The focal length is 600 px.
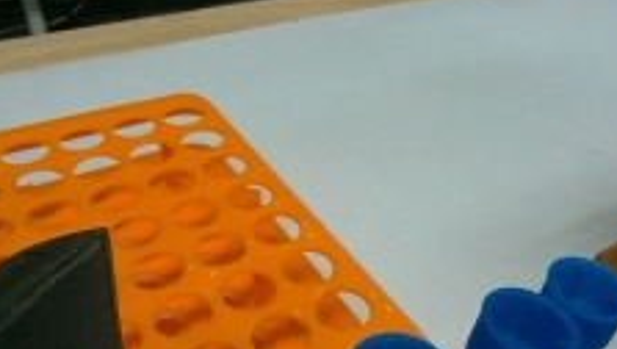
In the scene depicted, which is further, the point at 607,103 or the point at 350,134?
the point at 607,103

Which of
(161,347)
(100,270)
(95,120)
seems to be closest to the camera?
(100,270)

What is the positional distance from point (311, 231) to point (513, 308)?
0.423ft

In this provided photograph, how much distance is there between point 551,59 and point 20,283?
18.51 inches

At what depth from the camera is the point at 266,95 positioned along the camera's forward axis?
403mm

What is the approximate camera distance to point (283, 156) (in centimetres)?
34.7

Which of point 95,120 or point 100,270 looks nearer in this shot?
point 100,270

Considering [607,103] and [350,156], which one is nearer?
[350,156]

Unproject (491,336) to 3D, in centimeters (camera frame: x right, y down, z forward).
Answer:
(2.9, 2.5, 9.0)

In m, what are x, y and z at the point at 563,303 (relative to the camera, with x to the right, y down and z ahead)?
(0.046, 0.023, 0.104)

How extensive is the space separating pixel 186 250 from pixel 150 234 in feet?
0.060

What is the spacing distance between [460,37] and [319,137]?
0.653ft

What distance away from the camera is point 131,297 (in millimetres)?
194

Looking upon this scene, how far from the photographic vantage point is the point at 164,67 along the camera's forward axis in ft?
1.399

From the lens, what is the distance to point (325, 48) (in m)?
0.464

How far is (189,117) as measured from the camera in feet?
1.141

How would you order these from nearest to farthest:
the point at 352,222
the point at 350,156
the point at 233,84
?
the point at 352,222, the point at 350,156, the point at 233,84

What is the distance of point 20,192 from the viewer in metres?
0.238

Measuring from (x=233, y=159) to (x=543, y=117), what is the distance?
9.19 inches

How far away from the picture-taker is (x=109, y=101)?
1.269 feet

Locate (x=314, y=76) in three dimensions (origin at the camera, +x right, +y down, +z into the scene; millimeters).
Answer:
(5, -67, 428)

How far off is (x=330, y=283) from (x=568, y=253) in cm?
15.0

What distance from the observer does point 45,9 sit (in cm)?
200.2
